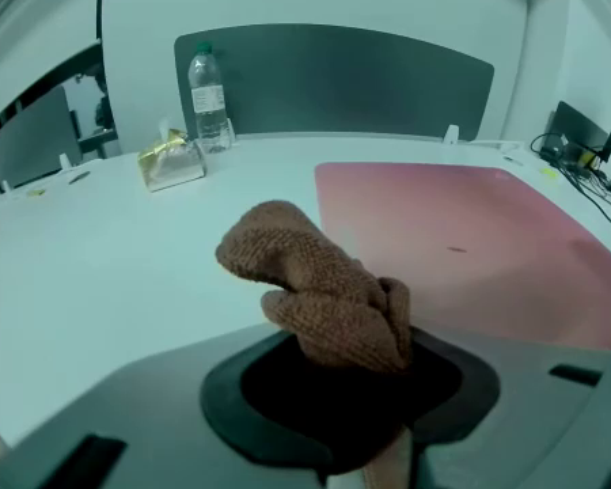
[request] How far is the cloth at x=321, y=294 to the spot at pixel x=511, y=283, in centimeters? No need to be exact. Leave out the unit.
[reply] 19
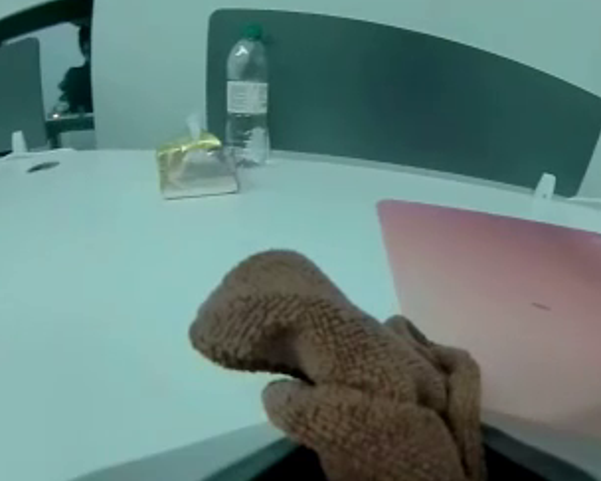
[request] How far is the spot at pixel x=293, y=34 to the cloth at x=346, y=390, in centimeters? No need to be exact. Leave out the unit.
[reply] 55
